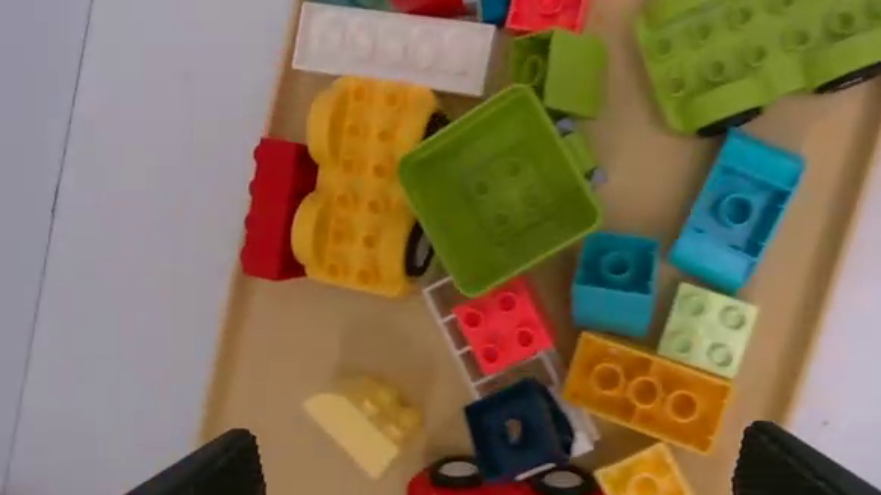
In a left-right mirrored copy of the photo, which side of the orange brick at column 650, row 395 is the green open-topped block at column 500, row 193 on, right or left?
right

If a vertical line swept across the image from right to left, which would it hit last: the long white brick at column 395, row 46 or the orange brick at column 650, row 395?
the long white brick

If the tan tray at column 848, row 200 were shoved to the right across the picture, would it head toward the middle or the edge?
the edge

Does a band rising from the image's bottom edge touch the long white brick at column 395, row 46 before it touches the green open-topped block at column 500, row 193?
no

Would choosing the green wheeled block at column 775, row 23 be an error if the request was for whichever of the green wheeled block at column 775, row 23 and the dark blue block at column 518, row 429 is further right in the image?
no

